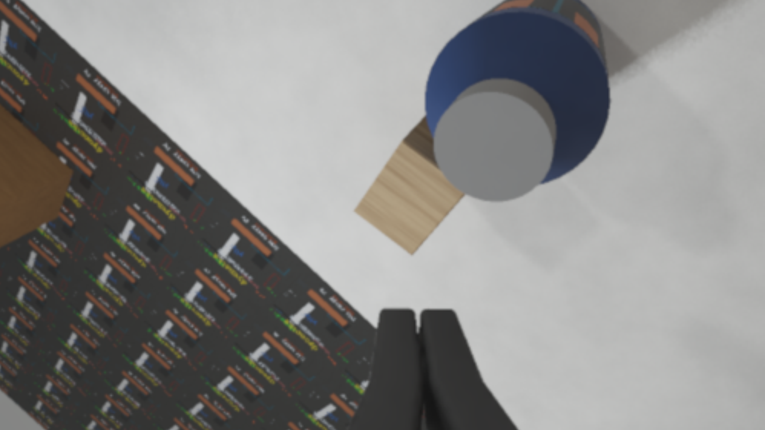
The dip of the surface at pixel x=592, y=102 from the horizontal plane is 57 deg.
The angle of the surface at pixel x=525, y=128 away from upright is 90 deg.
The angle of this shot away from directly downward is 38 deg.
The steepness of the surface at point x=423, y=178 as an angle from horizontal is 0 deg.
